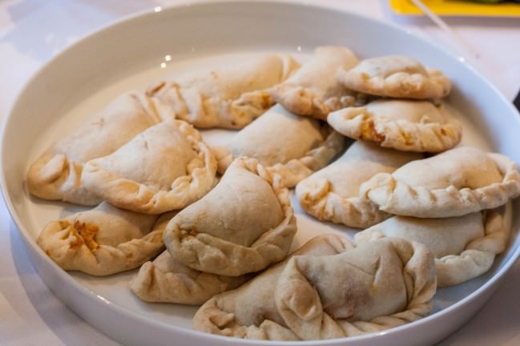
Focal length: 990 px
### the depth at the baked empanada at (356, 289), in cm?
63.3 centimetres

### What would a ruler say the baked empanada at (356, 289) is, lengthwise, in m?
0.103 metres

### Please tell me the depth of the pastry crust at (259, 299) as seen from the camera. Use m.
0.644 metres

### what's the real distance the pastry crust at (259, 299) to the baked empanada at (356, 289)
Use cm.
6.4 centimetres

